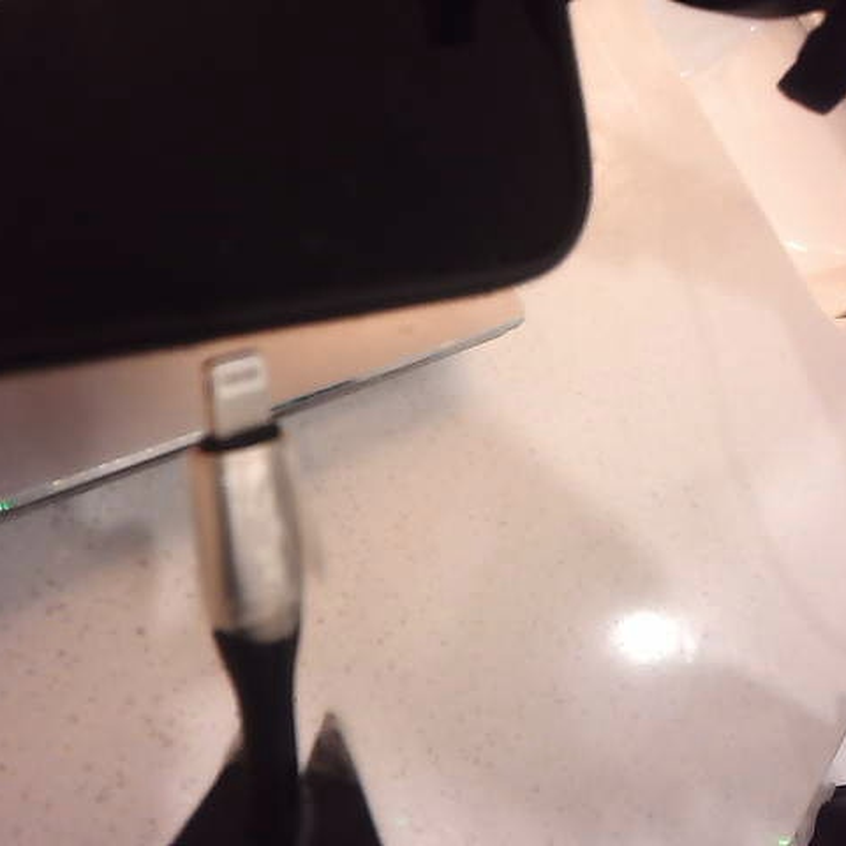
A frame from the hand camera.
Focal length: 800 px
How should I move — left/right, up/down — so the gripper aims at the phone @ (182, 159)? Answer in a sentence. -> Correction is 0.6 cm to the left and 6.6 cm up.
